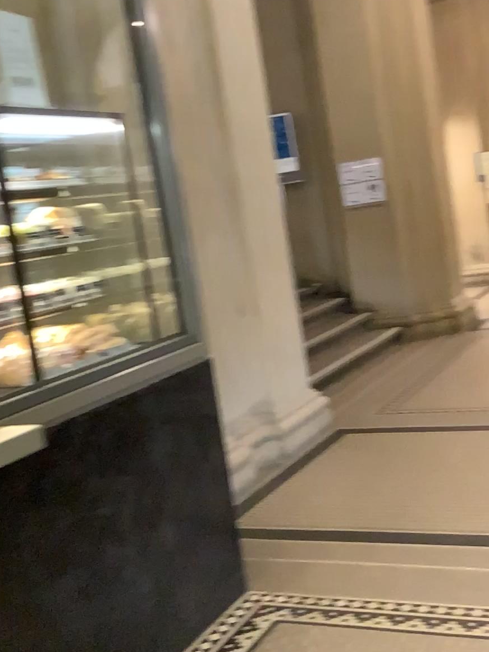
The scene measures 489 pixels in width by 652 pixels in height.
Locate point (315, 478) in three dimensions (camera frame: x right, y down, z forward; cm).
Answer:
(37, 79, 470)

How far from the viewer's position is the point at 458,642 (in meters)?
2.85

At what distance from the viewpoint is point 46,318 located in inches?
129

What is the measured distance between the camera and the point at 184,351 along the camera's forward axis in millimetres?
3333

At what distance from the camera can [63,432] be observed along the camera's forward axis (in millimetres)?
2701

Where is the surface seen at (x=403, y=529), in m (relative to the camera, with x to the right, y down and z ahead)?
(0.68, 0.86, 3.85)

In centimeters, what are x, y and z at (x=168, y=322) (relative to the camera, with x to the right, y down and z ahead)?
(-31, -1, 373)

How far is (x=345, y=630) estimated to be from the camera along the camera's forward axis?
307 centimetres

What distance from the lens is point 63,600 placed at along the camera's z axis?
266cm

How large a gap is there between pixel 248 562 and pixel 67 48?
2.43 m

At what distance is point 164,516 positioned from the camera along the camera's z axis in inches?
124

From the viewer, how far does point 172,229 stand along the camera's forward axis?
135 inches

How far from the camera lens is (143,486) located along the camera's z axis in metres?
3.04
